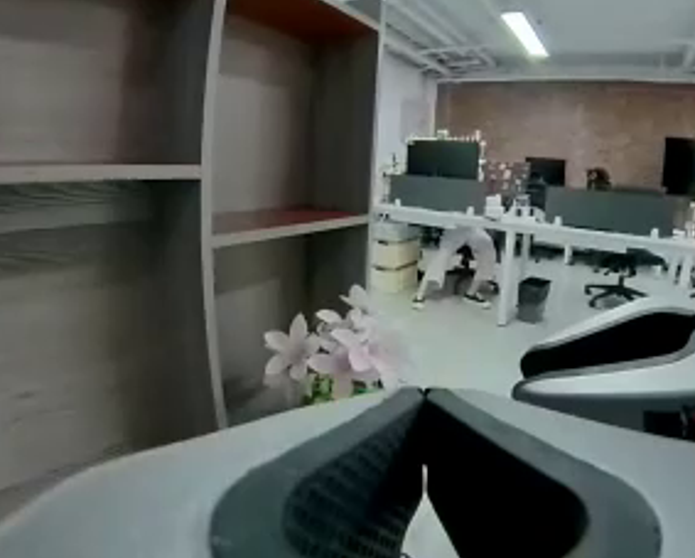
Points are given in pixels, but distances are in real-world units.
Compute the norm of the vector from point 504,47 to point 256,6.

4.7 meters

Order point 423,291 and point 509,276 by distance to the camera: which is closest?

Point 509,276

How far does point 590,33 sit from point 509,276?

3.1 meters

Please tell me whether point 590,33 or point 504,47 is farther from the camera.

Point 504,47

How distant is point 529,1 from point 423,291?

3.0 meters

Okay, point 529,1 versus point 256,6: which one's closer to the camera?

Point 256,6

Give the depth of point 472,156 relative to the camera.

2.4 meters

